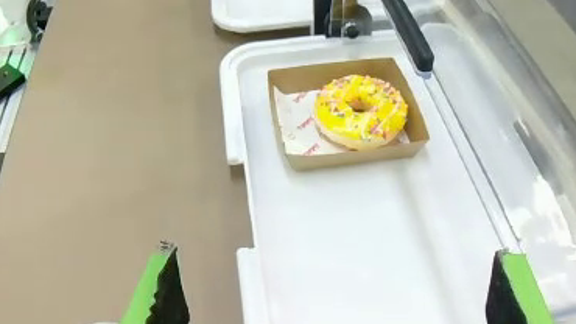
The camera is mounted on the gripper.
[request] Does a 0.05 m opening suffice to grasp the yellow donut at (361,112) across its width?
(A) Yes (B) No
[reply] B
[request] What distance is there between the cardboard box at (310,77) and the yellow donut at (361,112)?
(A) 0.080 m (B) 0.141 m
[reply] A
